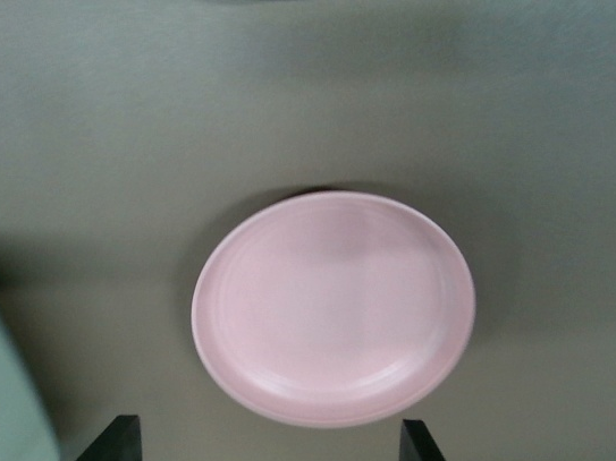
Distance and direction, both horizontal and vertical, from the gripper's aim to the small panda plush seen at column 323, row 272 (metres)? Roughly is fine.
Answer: small panda plush not found
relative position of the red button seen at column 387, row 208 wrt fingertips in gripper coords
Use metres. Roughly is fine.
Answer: no red button in view
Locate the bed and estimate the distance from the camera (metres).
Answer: not visible
